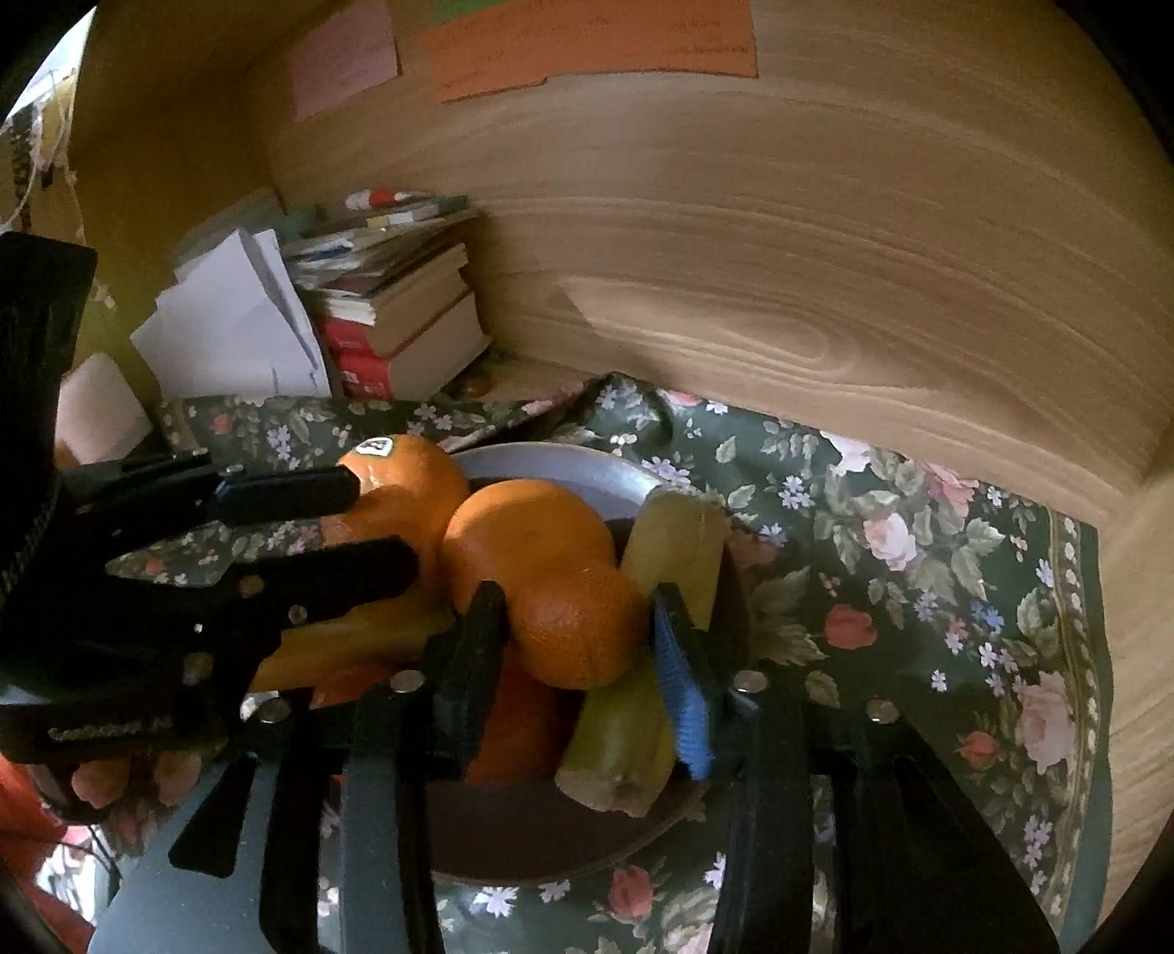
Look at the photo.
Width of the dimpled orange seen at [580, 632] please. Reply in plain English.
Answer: Maybe 3.4 centimetres.
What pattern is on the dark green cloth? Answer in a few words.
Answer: Flowers and leaves
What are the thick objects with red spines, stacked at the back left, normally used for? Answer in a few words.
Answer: Reading
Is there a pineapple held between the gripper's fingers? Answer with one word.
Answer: No
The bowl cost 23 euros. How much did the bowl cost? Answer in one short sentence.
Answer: The bowl cost 23 euros.
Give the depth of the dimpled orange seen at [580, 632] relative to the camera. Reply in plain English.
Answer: About 10.4 centimetres.
